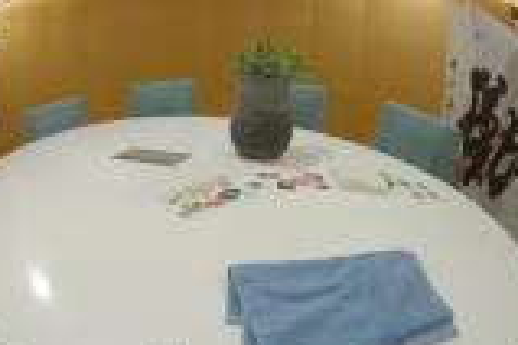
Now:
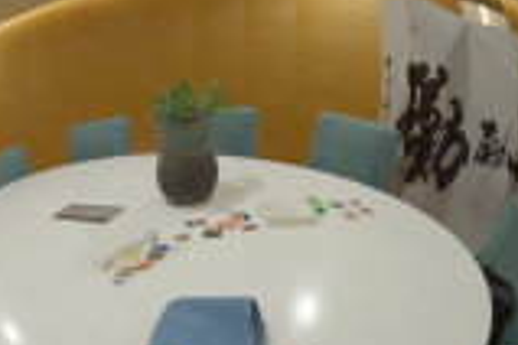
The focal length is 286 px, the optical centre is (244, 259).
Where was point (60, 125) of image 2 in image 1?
[118, 86]
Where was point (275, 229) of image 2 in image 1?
[348, 192]
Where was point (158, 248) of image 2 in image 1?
[229, 191]
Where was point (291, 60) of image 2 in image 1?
[358, 50]
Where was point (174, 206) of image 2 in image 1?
[244, 159]
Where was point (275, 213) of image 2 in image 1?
[349, 176]
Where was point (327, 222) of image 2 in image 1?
[396, 196]
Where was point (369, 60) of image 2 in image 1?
[433, 61]
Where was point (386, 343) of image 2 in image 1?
[457, 309]
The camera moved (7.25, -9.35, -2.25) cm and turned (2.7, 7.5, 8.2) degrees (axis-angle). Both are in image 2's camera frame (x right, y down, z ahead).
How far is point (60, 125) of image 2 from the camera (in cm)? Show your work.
Match in image 1: (118, 86)
Lens distortion: too large to triangulate
Depth by eye ≈ 253.9 cm
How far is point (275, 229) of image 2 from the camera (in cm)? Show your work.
Match in image 1: (348, 192)
Lens distortion: too large to triangulate
Depth by eye ≈ 77.2 cm
